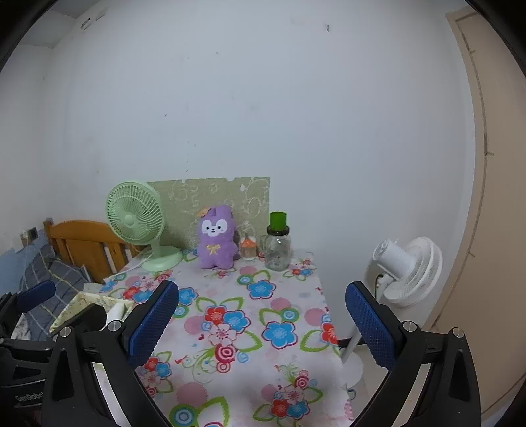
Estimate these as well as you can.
camera depth of the purple plush toy:
67 cm
the white floor fan or the flower-patterned table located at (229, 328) farther away:
the white floor fan
the purple plush toy breadth:
13 cm
